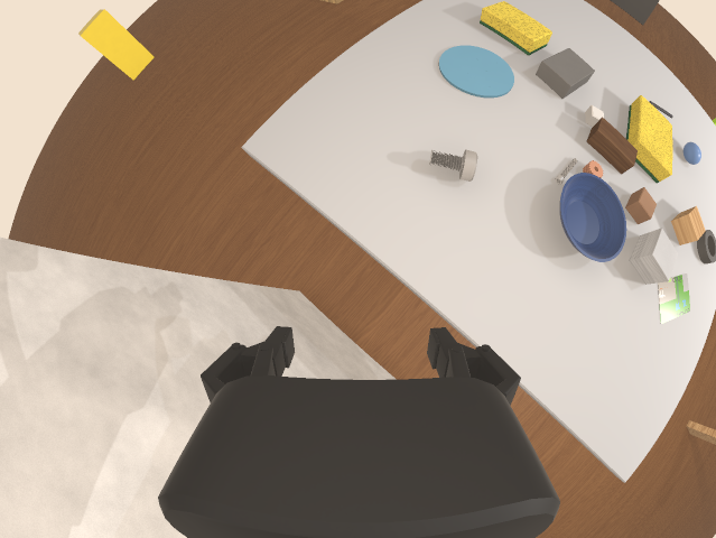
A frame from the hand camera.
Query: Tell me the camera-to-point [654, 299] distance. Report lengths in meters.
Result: ~0.207 metres
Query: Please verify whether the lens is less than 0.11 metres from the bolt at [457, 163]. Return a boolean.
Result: false
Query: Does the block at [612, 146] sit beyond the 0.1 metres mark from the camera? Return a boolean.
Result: true
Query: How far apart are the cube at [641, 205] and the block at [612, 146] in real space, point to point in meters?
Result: ~0.077 metres
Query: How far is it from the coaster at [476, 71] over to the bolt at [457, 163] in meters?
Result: ~0.158 metres
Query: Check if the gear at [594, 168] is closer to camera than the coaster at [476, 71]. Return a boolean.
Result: true
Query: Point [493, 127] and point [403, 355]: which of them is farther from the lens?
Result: point [403, 355]
